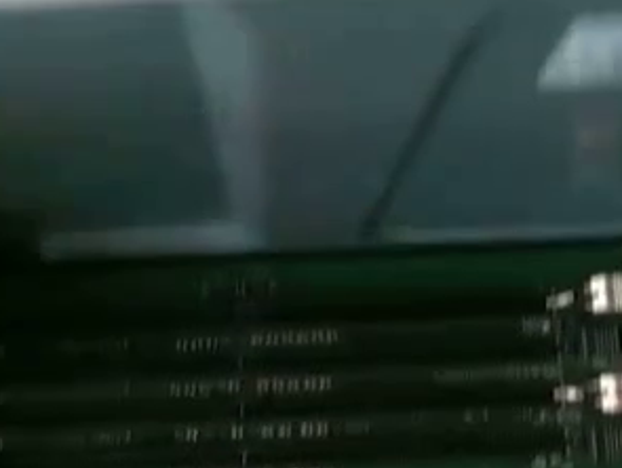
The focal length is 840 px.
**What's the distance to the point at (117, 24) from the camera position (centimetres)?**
8.2

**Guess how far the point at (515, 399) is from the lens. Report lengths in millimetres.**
186

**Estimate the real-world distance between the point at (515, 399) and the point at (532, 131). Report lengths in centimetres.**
8.8

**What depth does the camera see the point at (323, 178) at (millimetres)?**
133

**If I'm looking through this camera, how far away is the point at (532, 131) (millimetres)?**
116

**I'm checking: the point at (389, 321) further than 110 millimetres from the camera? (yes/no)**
yes

